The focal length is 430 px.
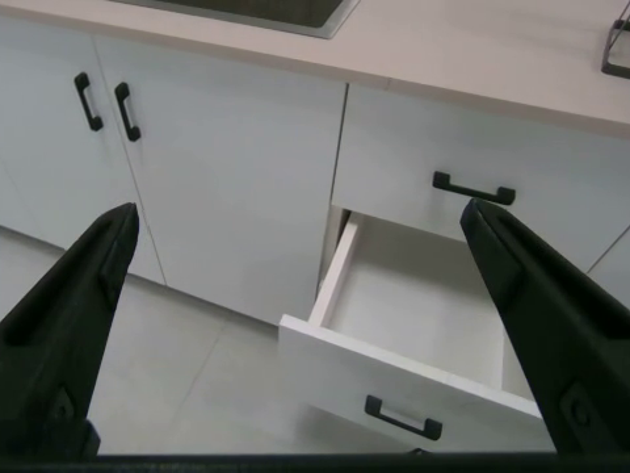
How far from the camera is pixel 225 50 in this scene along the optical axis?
1.769ft

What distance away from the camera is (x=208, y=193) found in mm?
755

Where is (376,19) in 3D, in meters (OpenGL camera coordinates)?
(0.086, 0.314, -0.633)

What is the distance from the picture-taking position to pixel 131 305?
1088mm

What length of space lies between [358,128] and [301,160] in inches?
4.23

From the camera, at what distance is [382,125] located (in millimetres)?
567

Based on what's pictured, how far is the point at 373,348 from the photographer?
53.4cm

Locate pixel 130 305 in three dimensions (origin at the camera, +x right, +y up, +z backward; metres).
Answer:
(-0.489, -0.184, -1.088)

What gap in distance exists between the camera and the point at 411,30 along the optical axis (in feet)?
1.996

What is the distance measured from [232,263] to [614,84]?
2.179ft

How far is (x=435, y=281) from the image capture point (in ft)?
2.699

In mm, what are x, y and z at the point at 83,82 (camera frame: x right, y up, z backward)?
(-368, 245, -649)

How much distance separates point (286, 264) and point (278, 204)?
0.153 metres

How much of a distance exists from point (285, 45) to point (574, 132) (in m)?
0.352

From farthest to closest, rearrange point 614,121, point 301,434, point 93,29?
point 301,434 → point 93,29 → point 614,121

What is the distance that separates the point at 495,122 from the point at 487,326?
391mm

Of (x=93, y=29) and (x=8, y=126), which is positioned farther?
(x=8, y=126)

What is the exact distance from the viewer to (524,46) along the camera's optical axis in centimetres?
59.6

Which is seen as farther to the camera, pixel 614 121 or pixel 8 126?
pixel 8 126

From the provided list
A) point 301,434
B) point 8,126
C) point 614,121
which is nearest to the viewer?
point 614,121

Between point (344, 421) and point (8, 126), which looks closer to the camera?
point (8, 126)

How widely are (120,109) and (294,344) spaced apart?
17.73 inches

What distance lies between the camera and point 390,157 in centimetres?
59.7
